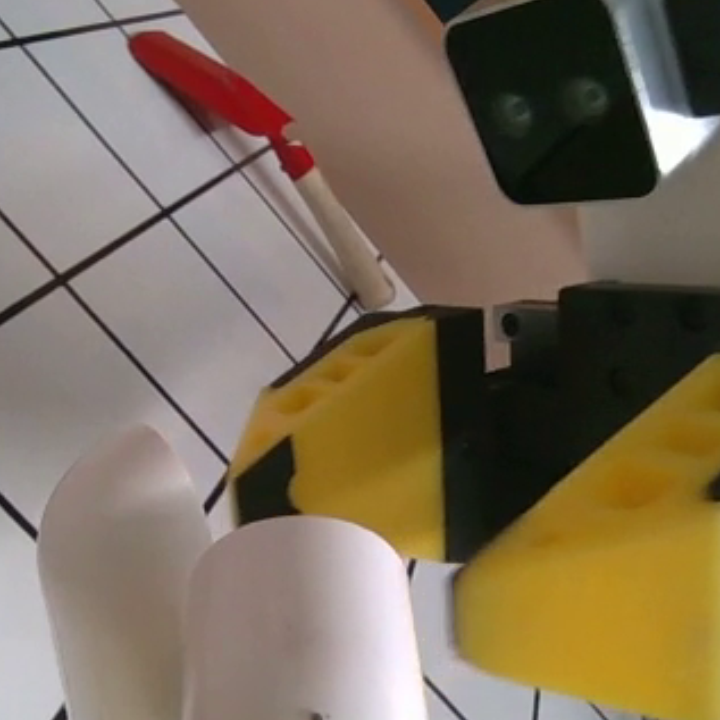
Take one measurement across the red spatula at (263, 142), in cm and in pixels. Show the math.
True span ≈ 19.2 cm
Edge pixels: (162, 32), (392, 283)
Span in pixels = √((392 − 162)² + (283 − 32)²) = 340 px
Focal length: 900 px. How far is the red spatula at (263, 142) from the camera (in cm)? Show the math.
Depth = focal length × true span ÷ span in pixels = 900 × 19.2 ÷ 340 = 50.8 cm
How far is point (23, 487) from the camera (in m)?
0.28
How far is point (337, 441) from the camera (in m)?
0.18
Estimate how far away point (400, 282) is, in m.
0.62
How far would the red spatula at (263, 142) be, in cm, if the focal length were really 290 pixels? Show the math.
Depth = focal length × true span ÷ span in pixels = 290 × 19.2 ÷ 340 = 16.4 cm
